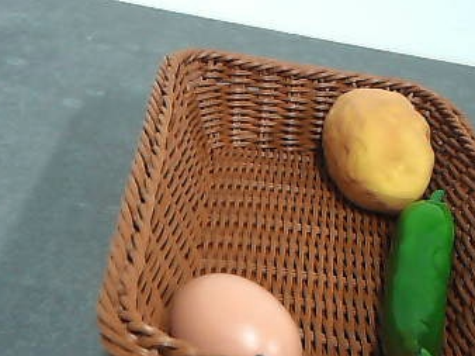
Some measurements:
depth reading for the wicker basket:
412 millimeters
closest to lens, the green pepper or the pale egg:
the pale egg
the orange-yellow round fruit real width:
66 millimeters
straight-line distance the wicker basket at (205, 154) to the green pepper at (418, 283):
171 millimeters
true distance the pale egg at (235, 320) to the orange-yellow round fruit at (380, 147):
173 millimeters
